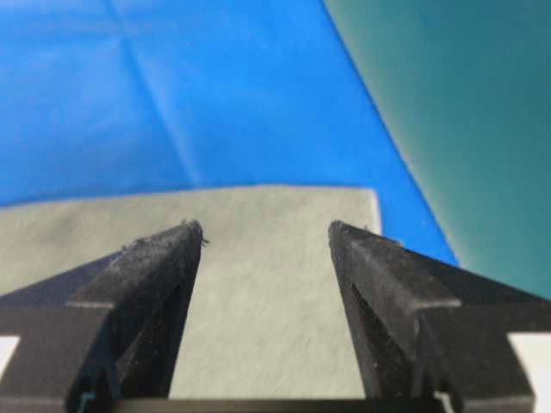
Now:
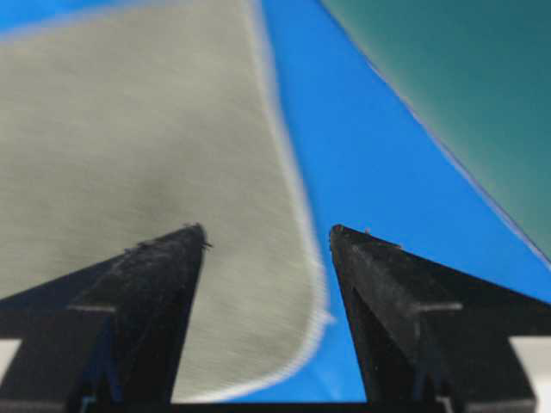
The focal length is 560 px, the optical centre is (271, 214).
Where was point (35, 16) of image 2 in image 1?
[187, 180]
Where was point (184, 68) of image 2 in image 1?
[309, 260]
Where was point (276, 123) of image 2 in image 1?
hidden
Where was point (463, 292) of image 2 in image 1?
on the gripper
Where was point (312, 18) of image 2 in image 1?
[429, 236]
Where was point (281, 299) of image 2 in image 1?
out of view
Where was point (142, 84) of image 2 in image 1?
[268, 267]
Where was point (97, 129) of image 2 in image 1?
[220, 302]
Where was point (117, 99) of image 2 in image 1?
[243, 277]
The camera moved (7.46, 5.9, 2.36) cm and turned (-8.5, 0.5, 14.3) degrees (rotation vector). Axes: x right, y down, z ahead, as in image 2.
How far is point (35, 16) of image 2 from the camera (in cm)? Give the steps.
Same point in image 1: (187, 180)
Lens distortion: small
Without the rotation = (187, 180) rotated by (8.5, -0.5, -14.3) degrees = (164, 119)
Disparity in x = 164 - 35 = 129 px
Pixels from centre = 164 - 271 = -107 px
Depth = (focal length * move right - pixels from centre * move ahead) / disparity = (560 * 7.46 - (-107) * 2.36) / 129 = (4177.6 - (-252.52)) / 129 = 4430.12 / 129 = 34.3 cm
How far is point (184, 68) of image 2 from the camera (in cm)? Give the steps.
Same point in image 1: (309, 260)
Lens distortion: small
Without the rotation = (309, 260) rotated by (8.5, -0.5, -14.3) degrees = (304, 167)
Disparity in x = 304 - 184 = 120 px
Pixels from centre = 304 - 271 = 33 px
Depth = (focal length * move right - pixels from centre * move ahead) / disparity = (560 * 7.46 - 33 * 2.36) / 120 = (4177.6 - 77.88) / 120 = 4099.72 / 120 = 34.2 cm
